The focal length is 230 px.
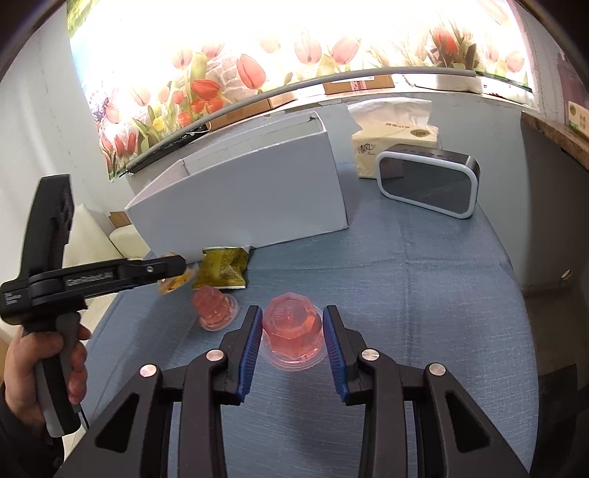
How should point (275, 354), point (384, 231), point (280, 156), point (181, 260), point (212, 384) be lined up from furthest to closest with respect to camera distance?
point (384, 231) > point (280, 156) > point (181, 260) > point (275, 354) > point (212, 384)

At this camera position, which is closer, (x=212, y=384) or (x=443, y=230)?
(x=212, y=384)

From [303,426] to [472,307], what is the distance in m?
0.16

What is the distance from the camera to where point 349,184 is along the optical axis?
13.75 inches

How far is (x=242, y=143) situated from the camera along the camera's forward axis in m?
0.39

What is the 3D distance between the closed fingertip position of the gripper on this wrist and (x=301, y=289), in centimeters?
9.1

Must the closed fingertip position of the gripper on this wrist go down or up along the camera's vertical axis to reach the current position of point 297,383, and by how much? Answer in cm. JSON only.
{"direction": "down", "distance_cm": 6.1}

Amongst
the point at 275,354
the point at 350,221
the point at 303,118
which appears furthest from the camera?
the point at 303,118

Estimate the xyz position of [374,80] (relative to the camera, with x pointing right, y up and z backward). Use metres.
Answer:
(0.242, 0.499, -0.475)

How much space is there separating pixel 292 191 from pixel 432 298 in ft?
0.57

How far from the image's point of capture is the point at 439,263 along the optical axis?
186mm

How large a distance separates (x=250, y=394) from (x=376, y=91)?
0.62 metres

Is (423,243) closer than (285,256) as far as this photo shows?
Yes

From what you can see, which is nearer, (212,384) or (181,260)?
(212,384)

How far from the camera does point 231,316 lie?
0.22 meters

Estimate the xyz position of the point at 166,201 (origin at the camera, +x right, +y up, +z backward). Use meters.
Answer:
(-0.153, 0.065, -0.245)

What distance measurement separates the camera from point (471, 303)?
144 millimetres

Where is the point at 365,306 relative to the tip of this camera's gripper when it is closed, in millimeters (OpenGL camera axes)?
(63, -8, -54)

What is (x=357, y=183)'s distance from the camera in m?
0.34

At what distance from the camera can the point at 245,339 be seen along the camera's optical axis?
8.7 centimetres

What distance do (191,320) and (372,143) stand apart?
34.0 centimetres

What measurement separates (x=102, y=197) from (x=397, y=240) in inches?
57.80

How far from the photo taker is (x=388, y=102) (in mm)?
249

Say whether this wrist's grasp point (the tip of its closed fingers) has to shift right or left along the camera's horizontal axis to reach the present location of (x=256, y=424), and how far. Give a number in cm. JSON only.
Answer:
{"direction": "left", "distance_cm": 2.6}

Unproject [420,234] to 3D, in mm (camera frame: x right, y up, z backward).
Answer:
(145, 22, -222)

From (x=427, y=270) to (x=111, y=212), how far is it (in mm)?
1500

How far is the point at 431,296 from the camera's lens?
16.6cm
